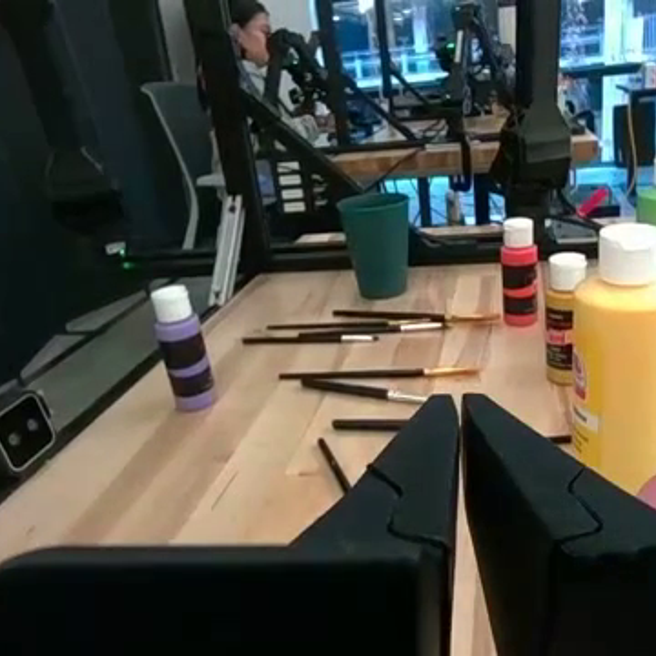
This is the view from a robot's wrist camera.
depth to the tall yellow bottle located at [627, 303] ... 26 cm
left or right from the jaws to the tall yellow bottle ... right
